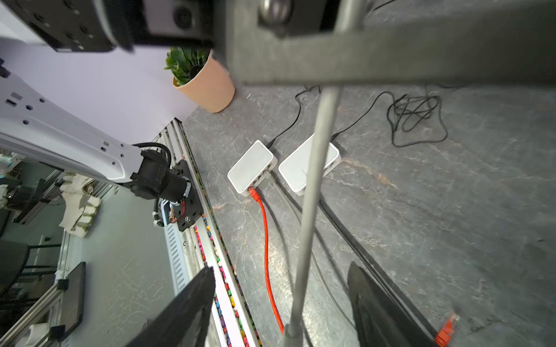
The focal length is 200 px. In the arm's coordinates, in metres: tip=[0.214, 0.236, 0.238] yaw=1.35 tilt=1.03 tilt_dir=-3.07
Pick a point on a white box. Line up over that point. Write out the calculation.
White box: pixel (246, 174)
Spot straight below the gripper: (349, 278)
Offset right in the image ≈ -0.175 m
Offset up in the image ≈ 0.183 m
Image right, in the arm's axes = (cos(yaw), sin(yaw)) = (cos(1.35), sin(1.35)) = (0.219, 0.976)
Image up, in the arm's axes = (-sin(yaw), cos(yaw)) = (-0.976, 0.219)
Move = offset right × image right + offset up × image up = -0.175 × (0.219, 0.976) + 0.183 × (-0.976, 0.219) = (-0.217, -0.131) m
New position = tip + move = (0.214, 0.236) + (-0.217, -0.131) = (-0.003, 0.105) m
Length of the move = √((-0.217)² + (-0.131)²) = 0.253 m
Lined up before the move (within 0.02 m)? 0.253 ≥ 0.02, so no
